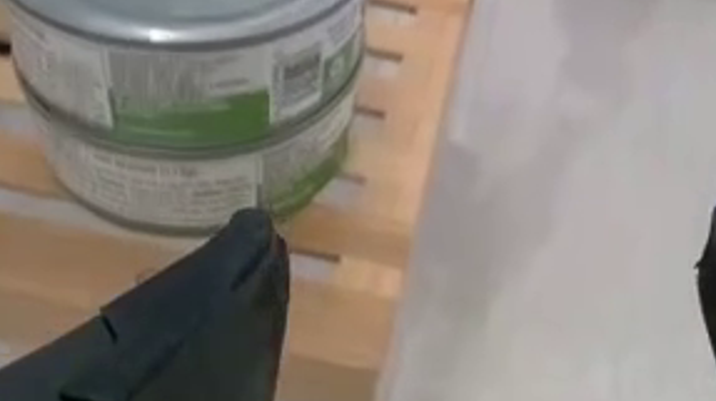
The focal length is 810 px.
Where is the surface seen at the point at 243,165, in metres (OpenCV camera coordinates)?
(-0.027, -0.009, 0.195)

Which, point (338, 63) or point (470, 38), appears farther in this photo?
point (470, 38)

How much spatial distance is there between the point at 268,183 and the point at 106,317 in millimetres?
128

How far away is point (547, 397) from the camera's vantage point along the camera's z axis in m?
0.377

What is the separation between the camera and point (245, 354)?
90 millimetres

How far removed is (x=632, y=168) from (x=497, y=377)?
16.6 cm

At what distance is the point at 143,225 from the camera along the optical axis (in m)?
0.209

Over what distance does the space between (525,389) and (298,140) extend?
22.7 centimetres

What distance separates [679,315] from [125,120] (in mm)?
322

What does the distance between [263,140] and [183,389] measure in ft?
0.396

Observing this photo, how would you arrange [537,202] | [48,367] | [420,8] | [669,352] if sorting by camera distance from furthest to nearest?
[537,202] → [669,352] → [420,8] → [48,367]

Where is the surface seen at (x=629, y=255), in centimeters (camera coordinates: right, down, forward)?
(14.7, 2.9, 43.0)

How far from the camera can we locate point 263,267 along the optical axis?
9.4 cm

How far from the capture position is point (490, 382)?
0.380m

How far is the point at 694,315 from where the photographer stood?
0.408 meters

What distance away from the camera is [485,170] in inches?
18.26

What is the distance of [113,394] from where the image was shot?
0.211 ft

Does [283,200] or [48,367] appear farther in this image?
[283,200]

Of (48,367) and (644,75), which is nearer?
(48,367)

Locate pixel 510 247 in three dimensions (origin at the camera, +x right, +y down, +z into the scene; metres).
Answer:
(0.081, 0.025, 0.430)

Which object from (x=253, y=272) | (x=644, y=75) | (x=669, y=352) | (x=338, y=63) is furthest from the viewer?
(x=644, y=75)

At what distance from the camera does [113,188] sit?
7.88 inches

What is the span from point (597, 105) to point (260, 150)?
1.180 feet
